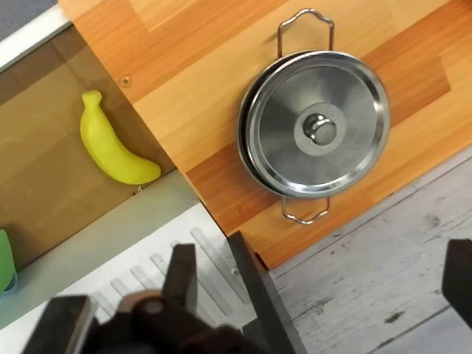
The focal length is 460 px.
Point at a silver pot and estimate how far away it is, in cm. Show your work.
Location: (315, 109)
Edge pixels: (245, 165), (367, 67)
Span in pixels = √((367 - 245)² + (165 - 67)²) = 156 px
Real span ≈ 9.6 cm
Depth = focal length × real span / span in pixels = 460 × 9.6 / 156 = 28.3 cm
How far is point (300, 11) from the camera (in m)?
0.301
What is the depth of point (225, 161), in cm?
33.3
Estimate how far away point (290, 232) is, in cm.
36.3
